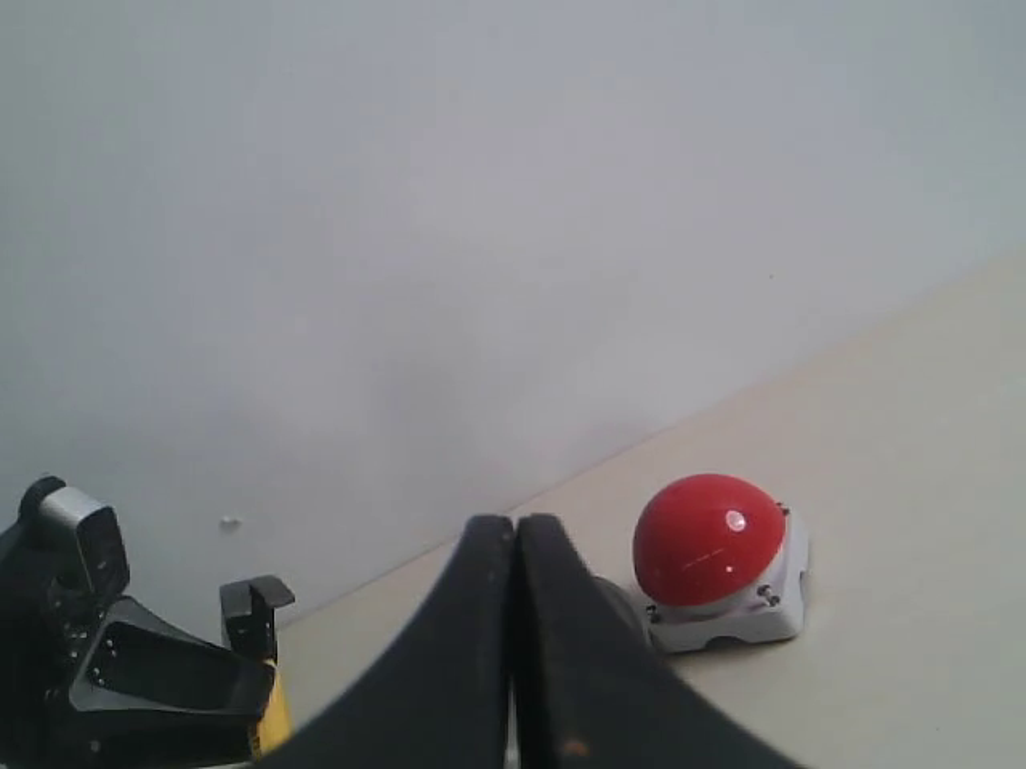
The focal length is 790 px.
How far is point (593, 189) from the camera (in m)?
0.644
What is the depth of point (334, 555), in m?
0.806
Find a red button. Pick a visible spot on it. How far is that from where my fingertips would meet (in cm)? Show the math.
Where the fingertips would meet: at (506, 564), depth ≈ 12.0 cm
Red button: at (710, 529), depth ≈ 44.6 cm
Forward = object depth - fingertip depth = 44.6 - 12.0 = 32.6 cm
Right of the fingertips ≈ 11.3 cm
Down from the fingertips ≈ 6.6 cm
Straight-line distance = √(forward² + right² + down²) = √(32.6² + 11.3² + 6.6²) = 35.1 cm
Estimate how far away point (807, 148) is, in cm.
62.3
